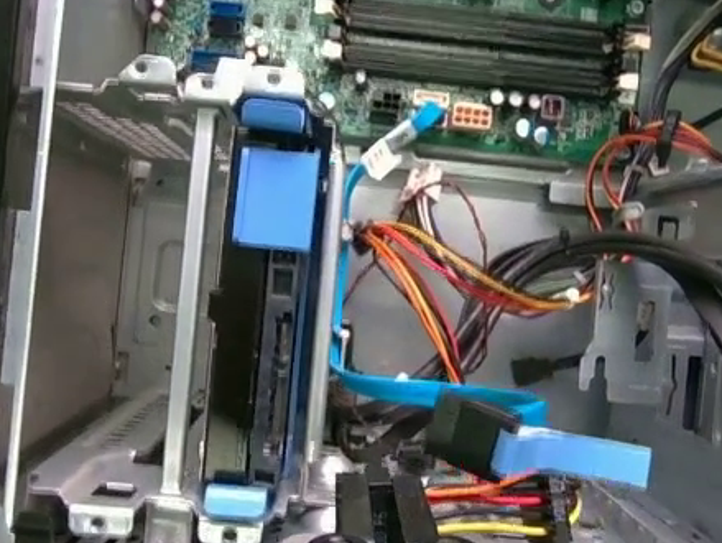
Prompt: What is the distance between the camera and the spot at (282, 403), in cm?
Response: 18.4 cm

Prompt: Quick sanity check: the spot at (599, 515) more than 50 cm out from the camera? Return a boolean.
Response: False

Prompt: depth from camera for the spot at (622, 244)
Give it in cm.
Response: 27.0 cm

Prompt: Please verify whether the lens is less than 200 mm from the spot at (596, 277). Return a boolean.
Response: False

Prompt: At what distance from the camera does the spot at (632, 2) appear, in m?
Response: 0.321 m

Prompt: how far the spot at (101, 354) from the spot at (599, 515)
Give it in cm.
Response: 22.4 cm

